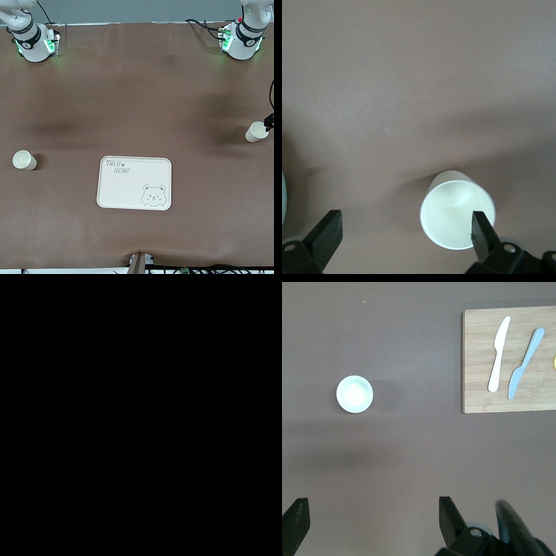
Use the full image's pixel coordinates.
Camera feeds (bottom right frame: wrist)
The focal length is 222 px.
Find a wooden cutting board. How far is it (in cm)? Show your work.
Pixel: (478, 356)
Opposite edges: (515, 308), (515, 411)
Span in pixels = 411 - 308 = 103 px
Physical span ≈ 23.7 cm
Depth = focal length * physical span / span in pixels = 222 * 23.7 / 103 = 51.1 cm
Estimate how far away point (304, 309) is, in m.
0.51
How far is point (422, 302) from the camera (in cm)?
50.8
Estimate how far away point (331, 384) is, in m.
0.53
